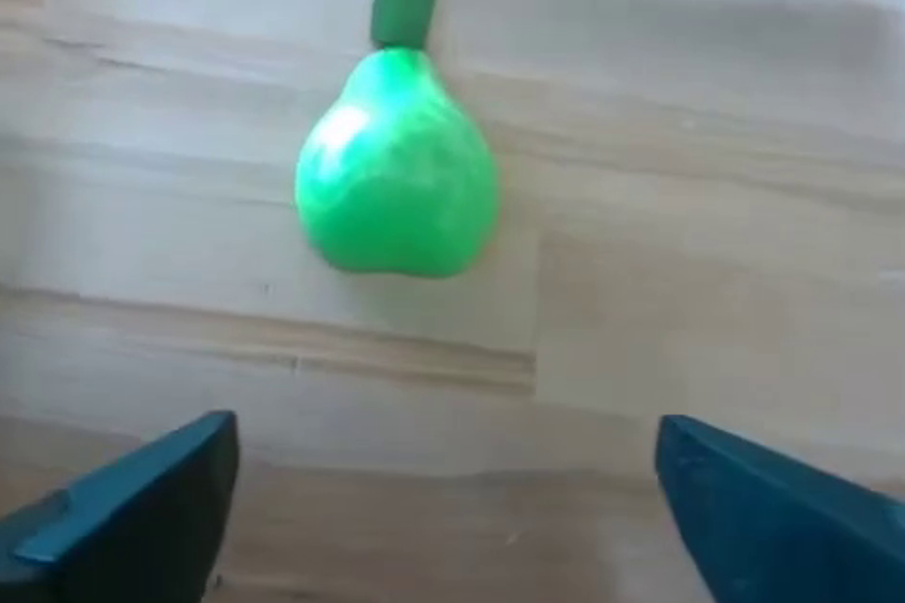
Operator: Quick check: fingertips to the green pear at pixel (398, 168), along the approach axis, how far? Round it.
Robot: 4 cm
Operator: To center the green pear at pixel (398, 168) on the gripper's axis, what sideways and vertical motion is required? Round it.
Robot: left: 1 cm, then up: 4 cm
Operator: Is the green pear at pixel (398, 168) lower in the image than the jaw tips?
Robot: no
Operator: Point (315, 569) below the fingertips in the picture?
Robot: yes
